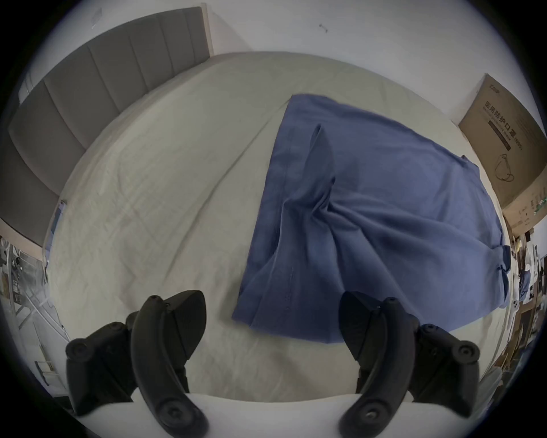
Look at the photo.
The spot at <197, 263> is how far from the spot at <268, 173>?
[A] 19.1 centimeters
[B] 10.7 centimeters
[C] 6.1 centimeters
B
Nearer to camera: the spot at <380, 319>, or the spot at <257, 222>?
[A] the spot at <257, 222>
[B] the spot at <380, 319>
B
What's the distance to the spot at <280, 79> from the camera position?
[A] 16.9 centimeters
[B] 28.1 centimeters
B
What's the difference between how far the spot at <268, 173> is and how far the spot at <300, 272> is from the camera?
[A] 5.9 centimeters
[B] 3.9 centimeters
B
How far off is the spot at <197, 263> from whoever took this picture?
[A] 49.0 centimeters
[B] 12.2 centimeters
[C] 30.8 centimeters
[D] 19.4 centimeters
B
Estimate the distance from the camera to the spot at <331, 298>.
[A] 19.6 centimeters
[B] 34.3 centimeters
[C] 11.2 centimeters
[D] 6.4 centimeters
C
